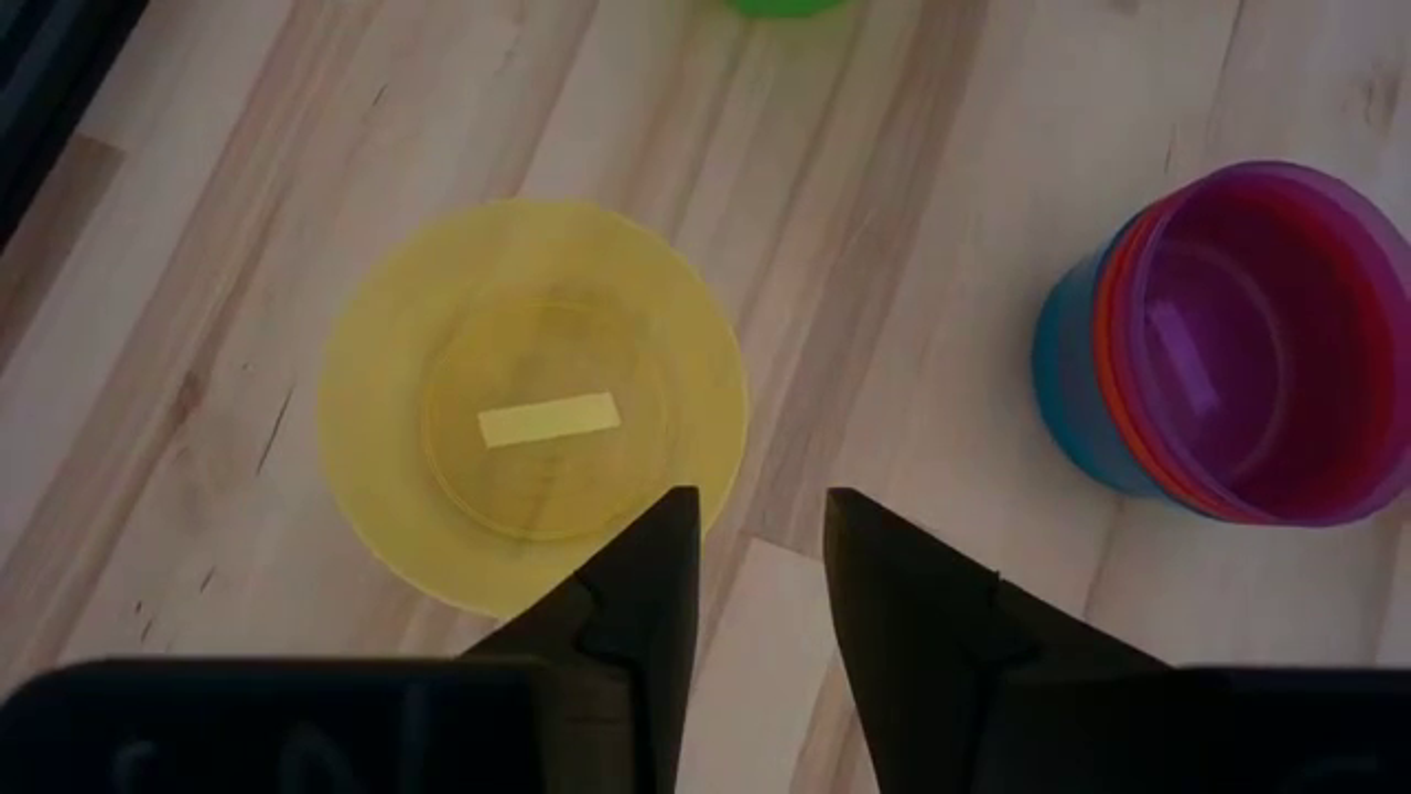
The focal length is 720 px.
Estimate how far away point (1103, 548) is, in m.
0.27
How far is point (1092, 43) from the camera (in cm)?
29.7
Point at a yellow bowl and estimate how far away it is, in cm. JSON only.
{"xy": [530, 398], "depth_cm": 23.5}
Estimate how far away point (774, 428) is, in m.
0.25
